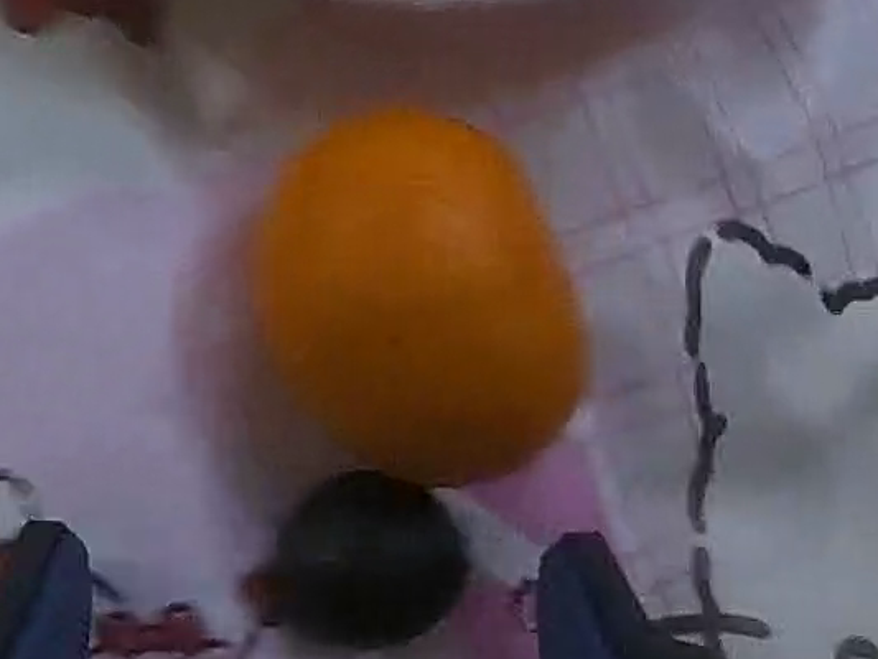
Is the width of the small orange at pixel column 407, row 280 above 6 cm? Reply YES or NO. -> NO.
